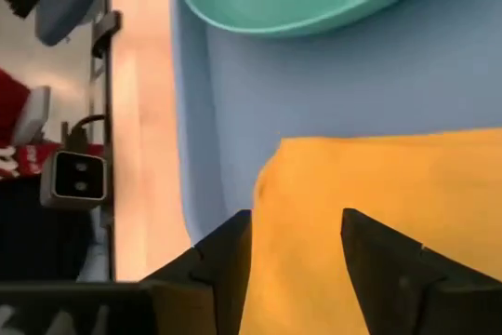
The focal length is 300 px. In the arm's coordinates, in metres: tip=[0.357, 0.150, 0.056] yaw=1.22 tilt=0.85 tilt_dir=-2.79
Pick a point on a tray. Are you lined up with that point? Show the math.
Tray: pixel (447, 64)
Spot straight below the gripper: (349, 227)
Offset right in the picture ~ 0.053 m
Offset up in the picture ~ 0.071 m
Picture right, in the arm's axes = (cos(yaw), sin(yaw)) = (cos(1.22), sin(1.22)) = (0.344, 0.939)
Picture up, in the arm's axes = (-sin(yaw), cos(yaw)) = (-0.939, 0.344)
Move = offset right * picture right + offset up * picture up = 0.053 * (0.344, 0.939) + 0.071 * (-0.939, 0.344) = (-0.048, 0.074) m
Target = tip + move = (0.357, 0.150) + (-0.048, 0.074) = (0.309, 0.224) m
Length of the move = sqrt((-0.048)**2 + 0.074**2) = 0.088 m
Lined up (within 0.02 m)? 0.088 >= 0.02, so no
